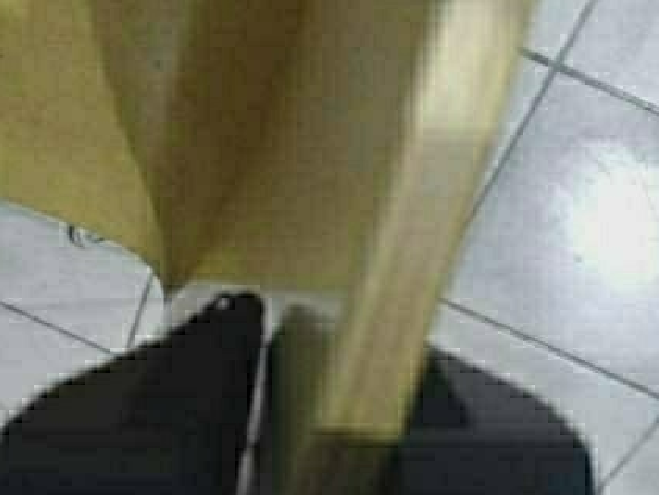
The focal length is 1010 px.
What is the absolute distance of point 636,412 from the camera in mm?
1053

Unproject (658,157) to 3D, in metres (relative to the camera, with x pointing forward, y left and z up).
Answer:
(0.892, -0.289, 0.079)

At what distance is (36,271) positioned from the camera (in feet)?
3.716

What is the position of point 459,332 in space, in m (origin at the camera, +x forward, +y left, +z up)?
(1.048, -0.134, -0.088)

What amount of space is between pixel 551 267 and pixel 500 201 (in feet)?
0.286

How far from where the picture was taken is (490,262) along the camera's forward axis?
99.3 cm

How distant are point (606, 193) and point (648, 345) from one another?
0.179 m

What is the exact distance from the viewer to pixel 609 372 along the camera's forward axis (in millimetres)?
1035

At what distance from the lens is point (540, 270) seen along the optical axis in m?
0.986

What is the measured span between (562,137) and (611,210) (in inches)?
3.45

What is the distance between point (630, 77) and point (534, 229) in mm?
177

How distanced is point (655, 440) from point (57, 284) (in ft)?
2.209

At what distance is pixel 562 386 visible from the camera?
105.7cm

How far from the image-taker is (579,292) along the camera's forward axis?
98.8 centimetres

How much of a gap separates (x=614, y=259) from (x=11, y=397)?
2.444 ft

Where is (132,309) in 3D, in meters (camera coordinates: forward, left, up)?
(1.128, 0.220, -0.069)

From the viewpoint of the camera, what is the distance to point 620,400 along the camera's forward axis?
104.9 centimetres

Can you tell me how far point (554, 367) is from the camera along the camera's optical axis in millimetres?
1046
